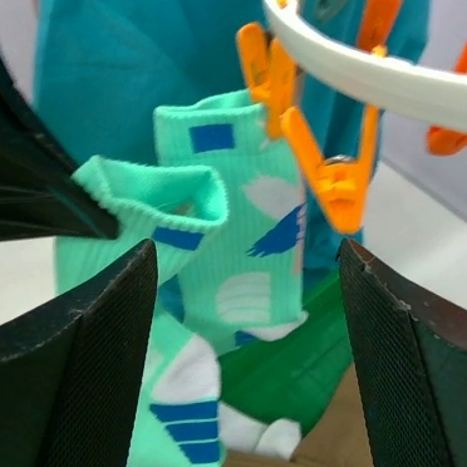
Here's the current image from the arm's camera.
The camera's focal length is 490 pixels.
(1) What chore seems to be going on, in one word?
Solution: laundry
(2) How far do I shift left or right to line up with the free orange peg at (x=337, y=180)?
Solution: 1.4 inches to the right
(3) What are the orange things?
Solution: clothes pegs
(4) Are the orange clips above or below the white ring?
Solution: below
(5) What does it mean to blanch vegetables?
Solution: boil briefly, then chill
(6) Report the distance the free orange peg at (x=337, y=180) lies ahead of the fingertips along the gripper's heading.
Solution: about 1.7 inches
